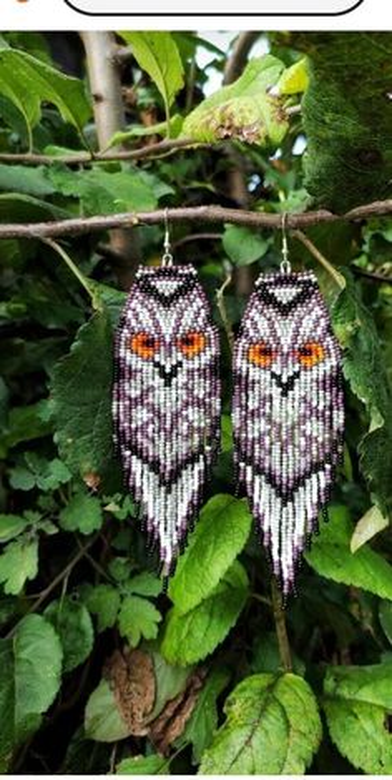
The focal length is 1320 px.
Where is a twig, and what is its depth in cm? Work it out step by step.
Pixel: (281, 627)
Edge pixels: (273, 576), (288, 671)
Size in the image = sqrt((288 - 273)**2 + (671 - 576)**2) = 96 px
True size ~ 2.8 cm
Distance = focal length * true size / size in the image = 1320 * 2.8 / 96 = 38.5 cm
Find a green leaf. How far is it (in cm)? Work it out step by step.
Pixel: (85, 401)
Edge pixels: (83, 476), (97, 313)
Size in the image = sqrt((97 - 83)**2 + (476 - 313)**2) = 164 px
True size ~ 4.2 cm
Distance = focal length * true size / size in the image = 1320 * 4.2 / 164 = 33.8 cm
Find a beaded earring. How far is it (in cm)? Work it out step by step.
Pixel: (286, 413)
Edge pixels: (283, 220), (286, 592)
Size in the image = sqrt((286 - 283)**2 + (592 - 220)**2) = 372 px
True size ~ 9.6 cm
Distance = focal length * true size / size in the image = 1320 * 9.6 / 372 = 34.1 cm
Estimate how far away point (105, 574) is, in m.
0.416
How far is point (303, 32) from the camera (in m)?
0.295
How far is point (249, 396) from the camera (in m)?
0.340
